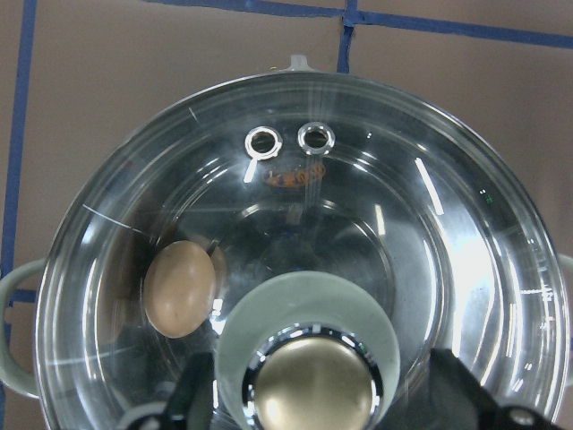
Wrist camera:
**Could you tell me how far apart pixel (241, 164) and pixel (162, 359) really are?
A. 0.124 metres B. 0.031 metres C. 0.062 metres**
A

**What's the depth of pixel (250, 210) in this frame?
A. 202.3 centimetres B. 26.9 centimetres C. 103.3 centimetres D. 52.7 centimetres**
B

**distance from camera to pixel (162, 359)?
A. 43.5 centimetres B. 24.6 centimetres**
B

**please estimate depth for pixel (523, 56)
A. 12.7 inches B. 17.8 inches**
A

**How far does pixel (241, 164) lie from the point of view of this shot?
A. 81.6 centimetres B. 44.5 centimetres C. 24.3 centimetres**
C

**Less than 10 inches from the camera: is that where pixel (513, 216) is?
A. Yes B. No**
A

